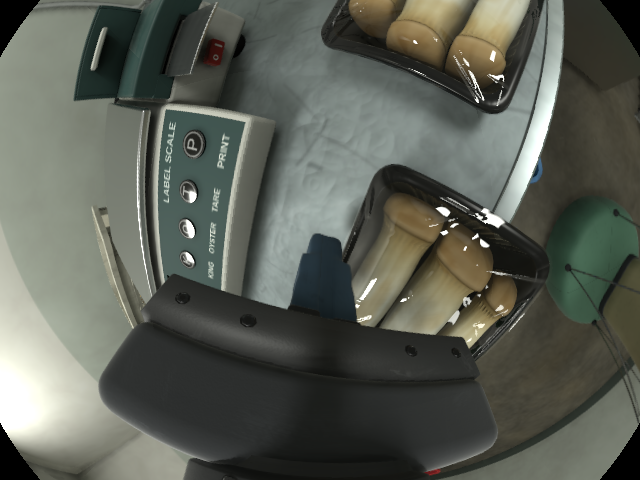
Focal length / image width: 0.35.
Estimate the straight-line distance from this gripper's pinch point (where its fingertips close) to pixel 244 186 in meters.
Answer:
0.079

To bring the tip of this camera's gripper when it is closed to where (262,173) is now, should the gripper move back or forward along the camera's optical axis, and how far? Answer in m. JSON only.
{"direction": "forward", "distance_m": 0.023}

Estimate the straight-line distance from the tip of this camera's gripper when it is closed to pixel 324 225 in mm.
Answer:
32

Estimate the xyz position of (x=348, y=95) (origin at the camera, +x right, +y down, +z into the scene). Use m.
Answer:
(0.021, -0.105, 0.137)

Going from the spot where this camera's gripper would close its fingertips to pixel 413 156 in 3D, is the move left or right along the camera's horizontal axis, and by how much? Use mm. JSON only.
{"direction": "right", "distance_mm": 59}

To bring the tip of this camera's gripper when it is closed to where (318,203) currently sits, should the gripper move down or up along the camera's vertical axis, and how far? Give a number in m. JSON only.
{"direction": "up", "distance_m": 0.035}

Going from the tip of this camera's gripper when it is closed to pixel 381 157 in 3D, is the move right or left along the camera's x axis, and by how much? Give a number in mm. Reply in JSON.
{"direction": "right", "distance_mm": 40}

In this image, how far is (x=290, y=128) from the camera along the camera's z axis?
6.59 inches

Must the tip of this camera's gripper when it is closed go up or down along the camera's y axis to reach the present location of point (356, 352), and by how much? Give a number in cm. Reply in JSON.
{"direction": "down", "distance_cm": 2.6}

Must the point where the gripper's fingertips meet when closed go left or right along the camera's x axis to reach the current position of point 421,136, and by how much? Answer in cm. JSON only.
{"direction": "right", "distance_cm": 6.4}

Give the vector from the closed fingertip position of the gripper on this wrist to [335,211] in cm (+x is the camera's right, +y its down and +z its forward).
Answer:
(1.0, -2.7, 1.8)

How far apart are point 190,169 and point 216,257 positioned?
0.083 metres

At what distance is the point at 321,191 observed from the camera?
0.171m

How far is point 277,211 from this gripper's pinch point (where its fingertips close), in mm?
69

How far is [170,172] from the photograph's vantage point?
15.9cm

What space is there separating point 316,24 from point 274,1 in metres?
0.075

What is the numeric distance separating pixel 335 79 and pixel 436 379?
0.186 meters

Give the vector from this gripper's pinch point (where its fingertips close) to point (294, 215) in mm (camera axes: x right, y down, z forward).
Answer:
(-24, -27, 38)

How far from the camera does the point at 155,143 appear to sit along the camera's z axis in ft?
0.497

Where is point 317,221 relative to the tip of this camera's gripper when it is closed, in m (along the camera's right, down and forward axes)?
(-0.004, -0.021, 0.029)
